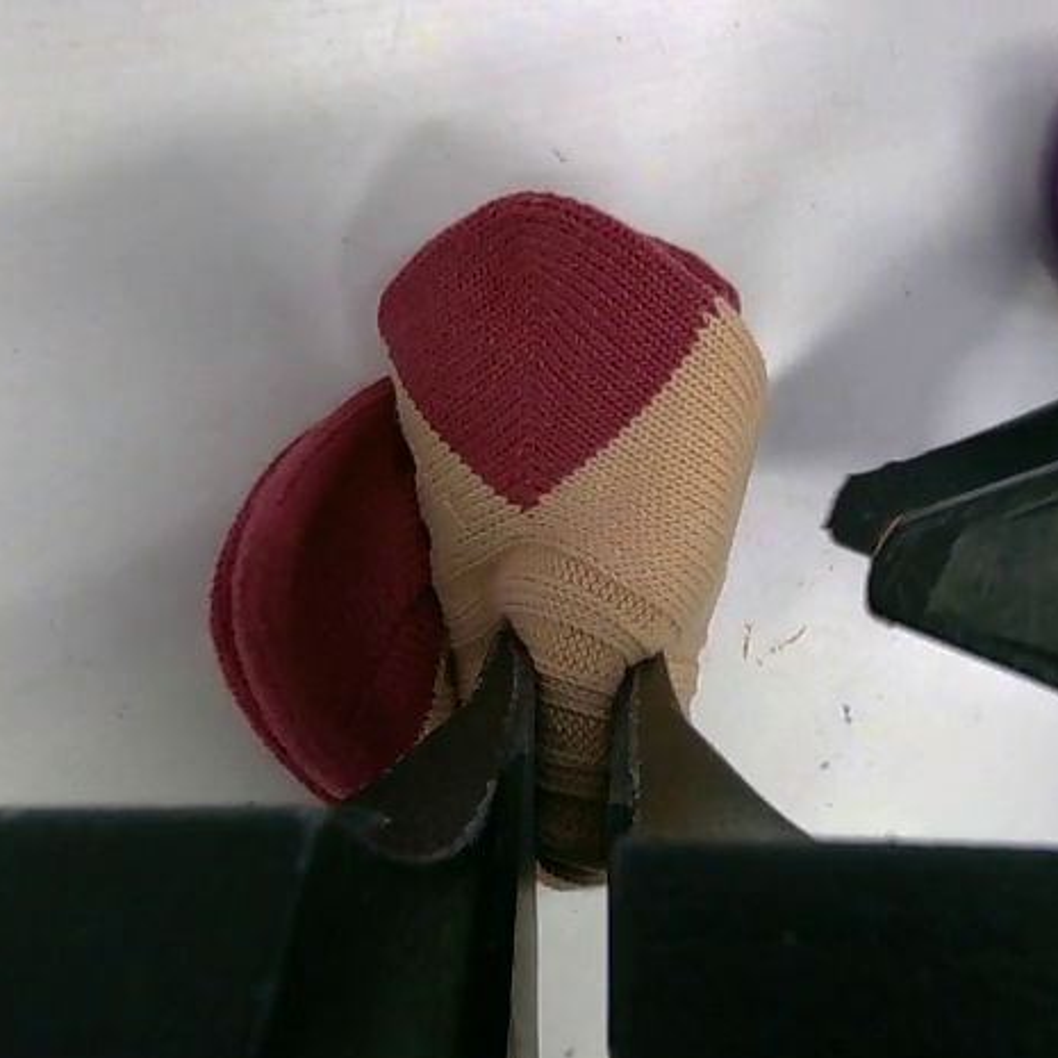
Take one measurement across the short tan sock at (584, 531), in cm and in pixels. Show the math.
Actual span ≈ 4.9 cm
Endpoints: (432, 563), (741, 498)
Span in the image = √((741 − 432)² + (563 − 498)²) = 316 px
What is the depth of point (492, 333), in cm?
12.7
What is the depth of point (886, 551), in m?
0.116
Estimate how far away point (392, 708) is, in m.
0.152
